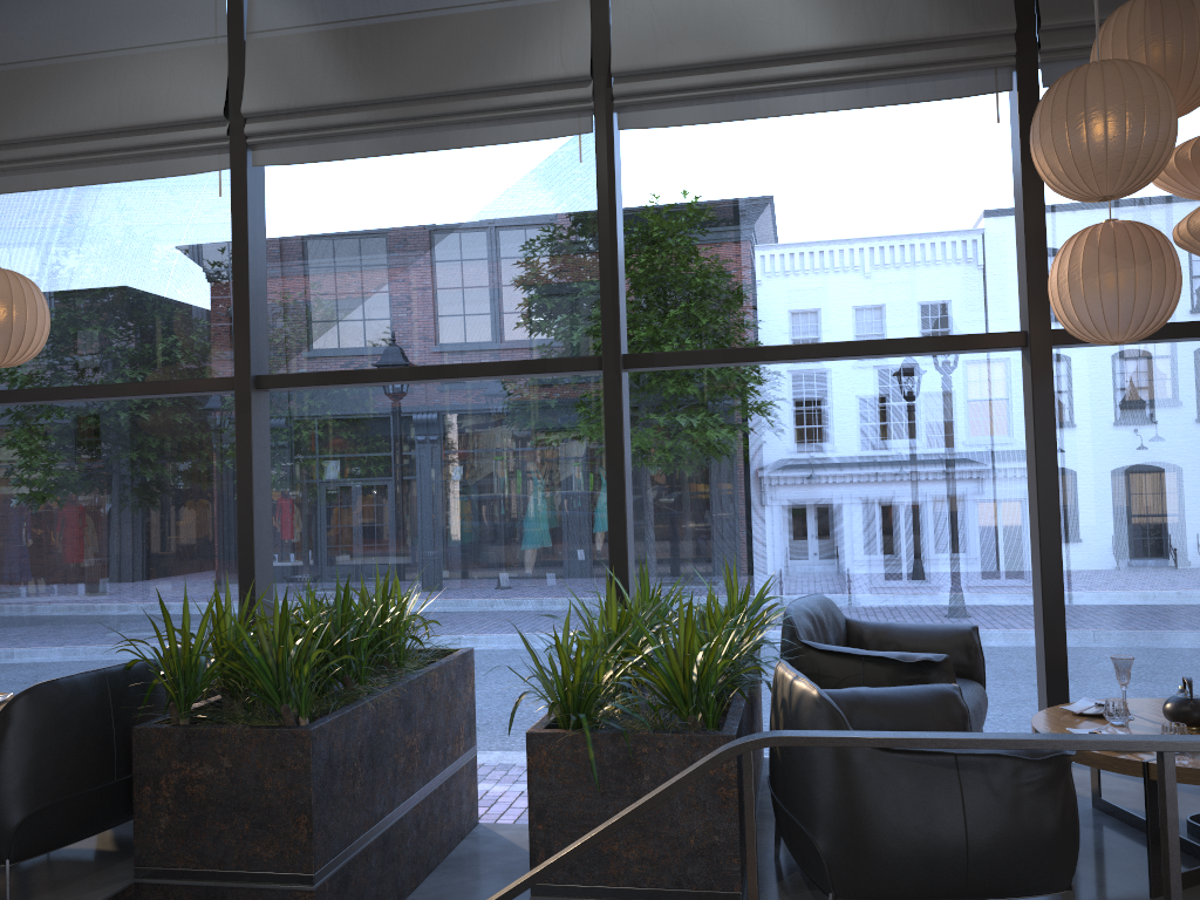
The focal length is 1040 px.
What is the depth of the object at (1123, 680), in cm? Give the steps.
Endpoints: (1112, 655), (1125, 698)
Physical size: about 16.8 cm
Size in the image = sqrt((1125 - 1112)^2 + (698 - 655)^2) = 45 px
Distance = focal length * physical size / size in the image = 1040 * 16.8 / 45 = 388.3 cm
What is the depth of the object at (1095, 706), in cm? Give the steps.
Endpoints: (1061, 708), (1128, 708)
Physical size: about 25.7 cm
Size in the image = 1128 - 1061 = 67 px
Distance = focal length * physical size / size in the image = 1040 * 25.7 / 67 = 398.9 cm
